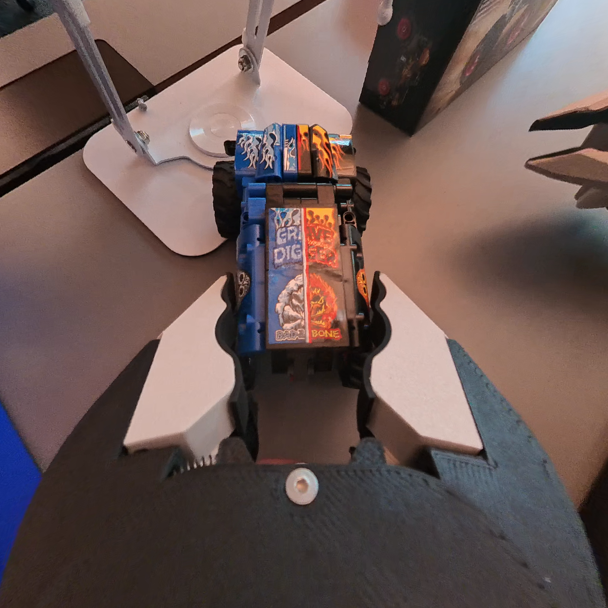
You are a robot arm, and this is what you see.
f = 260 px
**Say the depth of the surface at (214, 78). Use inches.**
10.7 in

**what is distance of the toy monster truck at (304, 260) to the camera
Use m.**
0.122 m

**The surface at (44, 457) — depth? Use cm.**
18.1 cm

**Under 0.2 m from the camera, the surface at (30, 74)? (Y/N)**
N

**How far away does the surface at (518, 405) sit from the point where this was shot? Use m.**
0.206 m

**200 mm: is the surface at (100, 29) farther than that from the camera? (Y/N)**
Y

